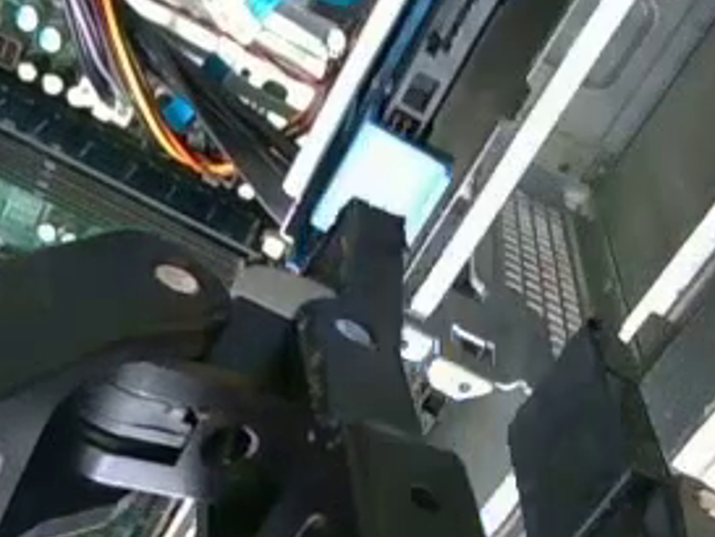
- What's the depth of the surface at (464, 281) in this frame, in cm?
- 28 cm
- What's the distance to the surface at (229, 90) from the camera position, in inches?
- 13 in
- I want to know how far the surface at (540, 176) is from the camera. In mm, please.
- 375 mm
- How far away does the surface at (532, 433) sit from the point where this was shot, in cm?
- 15 cm
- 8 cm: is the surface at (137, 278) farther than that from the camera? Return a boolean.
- true
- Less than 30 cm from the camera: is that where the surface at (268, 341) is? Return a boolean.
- true
